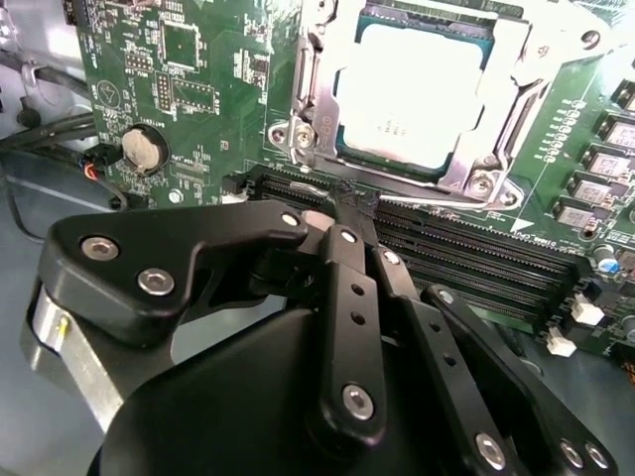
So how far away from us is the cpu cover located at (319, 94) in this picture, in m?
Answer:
approximately 0.143 meters
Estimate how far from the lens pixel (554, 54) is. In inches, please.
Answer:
approximately 4.6 inches
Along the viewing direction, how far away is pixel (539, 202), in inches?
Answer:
approximately 5.7 inches
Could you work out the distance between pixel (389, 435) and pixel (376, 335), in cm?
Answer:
approximately 1.9 centimeters
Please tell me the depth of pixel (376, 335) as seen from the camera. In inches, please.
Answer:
approximately 3.2 inches
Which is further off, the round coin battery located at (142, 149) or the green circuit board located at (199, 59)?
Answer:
the round coin battery
